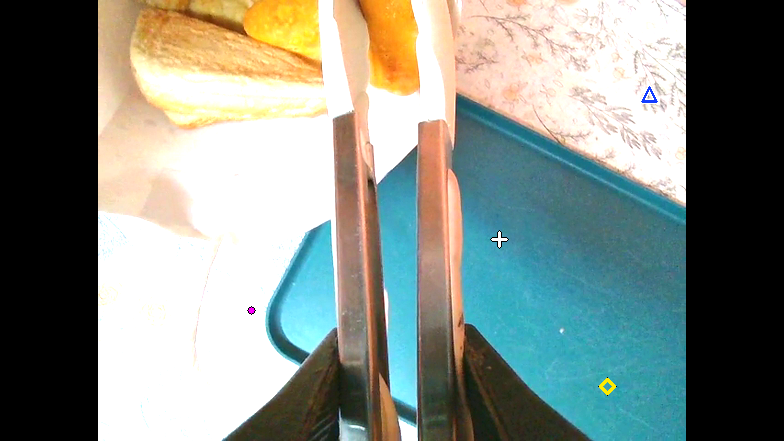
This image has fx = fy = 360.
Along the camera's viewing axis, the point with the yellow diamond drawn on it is 297 mm out.
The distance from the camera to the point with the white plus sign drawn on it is 313 mm.
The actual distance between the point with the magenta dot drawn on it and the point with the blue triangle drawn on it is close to 428 mm.
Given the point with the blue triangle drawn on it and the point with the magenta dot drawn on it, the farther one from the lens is the point with the blue triangle drawn on it.
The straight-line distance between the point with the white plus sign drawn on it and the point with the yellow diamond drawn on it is 151 mm.
